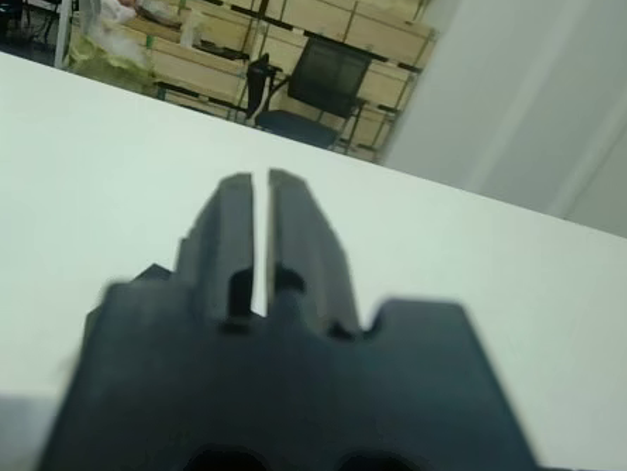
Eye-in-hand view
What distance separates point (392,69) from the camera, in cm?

269.0 cm

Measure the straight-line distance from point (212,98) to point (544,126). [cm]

203.2 cm

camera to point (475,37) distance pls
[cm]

246.3 cm

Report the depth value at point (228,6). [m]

2.523 m

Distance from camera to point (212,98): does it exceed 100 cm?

yes

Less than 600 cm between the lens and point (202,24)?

yes

